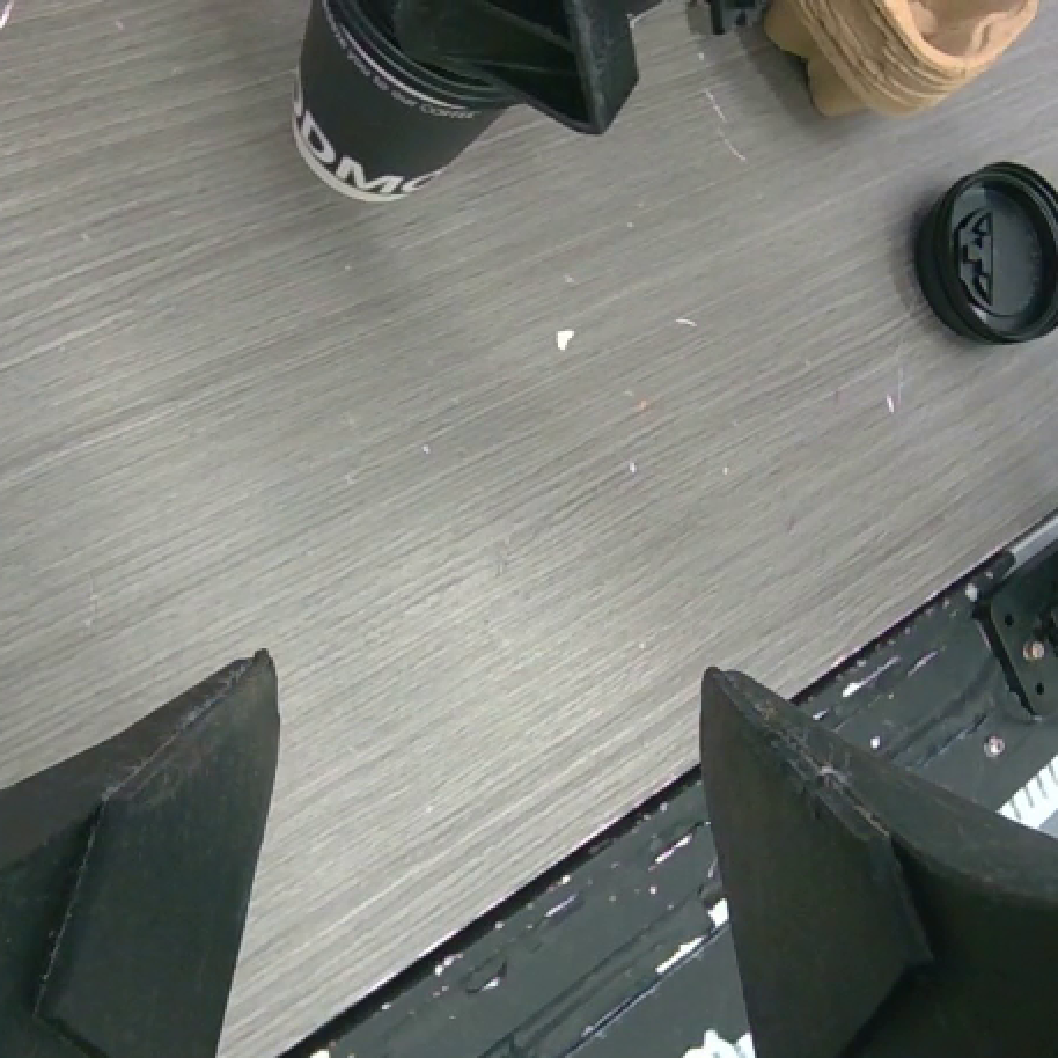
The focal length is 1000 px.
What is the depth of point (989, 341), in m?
0.521
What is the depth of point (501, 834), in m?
0.397
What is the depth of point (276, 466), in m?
0.377
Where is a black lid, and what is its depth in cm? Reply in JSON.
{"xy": [996, 253], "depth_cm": 52.4}
